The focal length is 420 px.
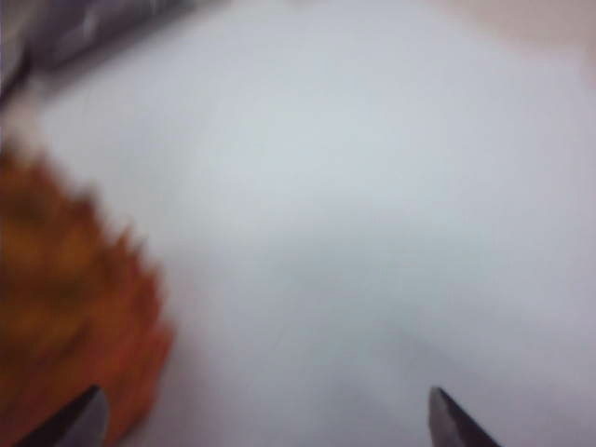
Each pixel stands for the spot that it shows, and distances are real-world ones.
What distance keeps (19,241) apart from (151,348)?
0.063 m

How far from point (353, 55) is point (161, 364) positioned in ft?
0.754

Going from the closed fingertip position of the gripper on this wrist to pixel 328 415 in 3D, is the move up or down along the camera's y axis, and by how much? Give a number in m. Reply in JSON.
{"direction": "down", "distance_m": 0.029}

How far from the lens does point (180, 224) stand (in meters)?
0.210

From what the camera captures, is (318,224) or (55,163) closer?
(318,224)

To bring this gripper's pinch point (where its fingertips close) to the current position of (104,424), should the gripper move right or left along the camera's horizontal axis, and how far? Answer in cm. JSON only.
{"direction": "left", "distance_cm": 3.5}

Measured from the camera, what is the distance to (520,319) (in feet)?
0.530

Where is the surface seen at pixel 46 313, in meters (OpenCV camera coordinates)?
(-0.060, 0.020, 0.098)

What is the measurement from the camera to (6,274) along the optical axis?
0.089 metres

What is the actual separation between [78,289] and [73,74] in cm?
25.3

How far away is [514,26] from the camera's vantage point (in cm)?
29.1

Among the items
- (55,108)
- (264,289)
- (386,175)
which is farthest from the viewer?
(55,108)

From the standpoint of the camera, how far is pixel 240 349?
166 millimetres

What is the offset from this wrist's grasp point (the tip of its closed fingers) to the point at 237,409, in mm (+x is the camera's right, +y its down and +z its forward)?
(-15, 29, 58)

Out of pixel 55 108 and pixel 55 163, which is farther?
pixel 55 108

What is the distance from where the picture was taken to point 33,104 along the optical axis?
0.290m

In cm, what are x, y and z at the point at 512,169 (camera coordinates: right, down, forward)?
(10.1, -2.7, 20.9)

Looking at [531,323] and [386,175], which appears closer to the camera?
[531,323]

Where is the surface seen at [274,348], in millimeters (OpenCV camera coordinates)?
(-12, 49, 165)

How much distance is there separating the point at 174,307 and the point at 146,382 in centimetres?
4.3

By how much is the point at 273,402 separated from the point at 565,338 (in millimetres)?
109

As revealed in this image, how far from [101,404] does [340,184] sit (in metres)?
0.150

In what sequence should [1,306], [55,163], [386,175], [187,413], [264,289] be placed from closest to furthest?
[1,306] → [187,413] → [264,289] → [386,175] → [55,163]

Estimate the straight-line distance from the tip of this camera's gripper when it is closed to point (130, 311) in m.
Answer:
0.060

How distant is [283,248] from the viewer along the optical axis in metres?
0.194

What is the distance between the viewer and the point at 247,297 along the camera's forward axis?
180mm

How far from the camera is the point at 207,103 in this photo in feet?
0.889
